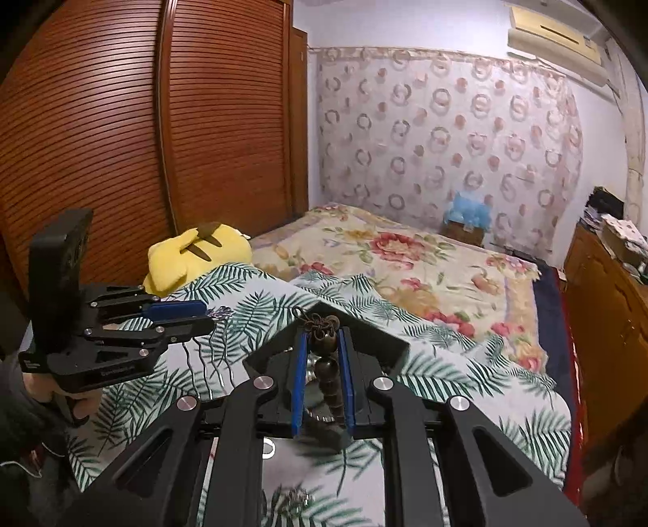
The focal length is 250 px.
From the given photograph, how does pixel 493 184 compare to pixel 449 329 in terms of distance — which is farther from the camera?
pixel 493 184

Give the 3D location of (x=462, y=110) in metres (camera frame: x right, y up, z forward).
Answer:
(1.052, 1.227, 1.355)

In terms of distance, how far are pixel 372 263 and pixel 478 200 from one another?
129.8 cm

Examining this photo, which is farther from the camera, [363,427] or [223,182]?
[223,182]

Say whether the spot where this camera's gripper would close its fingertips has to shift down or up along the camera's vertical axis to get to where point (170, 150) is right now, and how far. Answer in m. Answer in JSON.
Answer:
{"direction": "up", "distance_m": 0.489}

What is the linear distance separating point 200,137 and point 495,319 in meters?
1.303

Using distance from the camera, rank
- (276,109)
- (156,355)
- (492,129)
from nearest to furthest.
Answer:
(156,355), (276,109), (492,129)

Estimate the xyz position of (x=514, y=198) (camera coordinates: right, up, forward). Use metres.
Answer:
(1.471, 0.575, 1.427)

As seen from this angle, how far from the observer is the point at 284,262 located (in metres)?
0.987

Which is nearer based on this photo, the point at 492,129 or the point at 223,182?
the point at 223,182

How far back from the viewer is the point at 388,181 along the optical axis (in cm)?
197.3

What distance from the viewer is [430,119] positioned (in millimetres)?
1533

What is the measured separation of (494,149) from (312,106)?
161.3 centimetres

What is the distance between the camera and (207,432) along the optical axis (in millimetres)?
61

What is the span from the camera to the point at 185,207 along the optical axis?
0.863m

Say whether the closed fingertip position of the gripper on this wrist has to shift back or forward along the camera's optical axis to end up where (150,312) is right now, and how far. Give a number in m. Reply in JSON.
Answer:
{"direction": "forward", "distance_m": 0.046}

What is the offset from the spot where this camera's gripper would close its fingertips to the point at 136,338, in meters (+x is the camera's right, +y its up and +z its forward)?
(-0.134, -0.009, 0.008)

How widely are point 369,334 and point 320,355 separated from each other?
0.573ft

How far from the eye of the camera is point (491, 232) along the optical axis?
165.0cm

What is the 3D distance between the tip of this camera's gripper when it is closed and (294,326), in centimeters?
16.3

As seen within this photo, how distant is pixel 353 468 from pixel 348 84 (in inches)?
93.09

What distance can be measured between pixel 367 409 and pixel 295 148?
4.784ft

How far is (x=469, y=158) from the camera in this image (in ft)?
5.010

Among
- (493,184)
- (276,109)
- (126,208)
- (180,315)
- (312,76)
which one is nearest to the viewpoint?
(180,315)

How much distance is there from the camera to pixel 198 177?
2.854 ft

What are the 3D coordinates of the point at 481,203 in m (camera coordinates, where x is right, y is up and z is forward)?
(1.244, 0.548, 1.618)

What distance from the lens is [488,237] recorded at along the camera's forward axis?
66.06 inches
